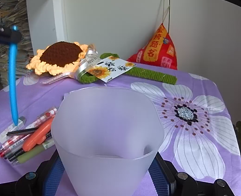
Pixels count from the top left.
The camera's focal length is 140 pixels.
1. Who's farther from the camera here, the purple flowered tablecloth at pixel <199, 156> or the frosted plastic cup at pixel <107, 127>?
the purple flowered tablecloth
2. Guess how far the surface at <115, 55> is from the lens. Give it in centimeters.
43.6 cm
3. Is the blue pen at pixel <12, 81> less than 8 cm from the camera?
no
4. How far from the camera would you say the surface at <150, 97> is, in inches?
11.1 in
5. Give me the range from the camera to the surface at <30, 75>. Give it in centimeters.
39.0 cm
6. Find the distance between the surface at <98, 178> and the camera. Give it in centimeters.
7.8 cm
